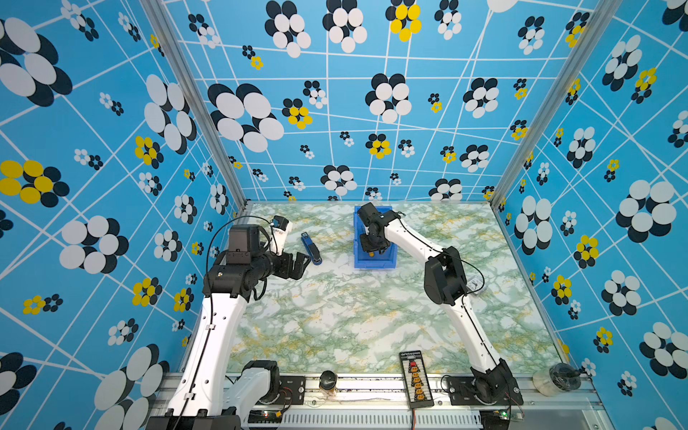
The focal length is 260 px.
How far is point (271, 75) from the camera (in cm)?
84.7
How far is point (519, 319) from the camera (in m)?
0.880
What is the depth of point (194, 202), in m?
0.918
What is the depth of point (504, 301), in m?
0.920
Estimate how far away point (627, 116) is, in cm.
66.9
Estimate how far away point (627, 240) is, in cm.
66.1
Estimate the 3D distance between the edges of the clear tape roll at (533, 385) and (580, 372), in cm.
14.1
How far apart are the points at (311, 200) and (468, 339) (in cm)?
85.4
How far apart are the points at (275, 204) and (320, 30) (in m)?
0.707
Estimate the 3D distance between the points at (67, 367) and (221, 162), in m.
0.762
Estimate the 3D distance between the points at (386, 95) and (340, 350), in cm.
85.2
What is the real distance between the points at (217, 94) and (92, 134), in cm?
42.3
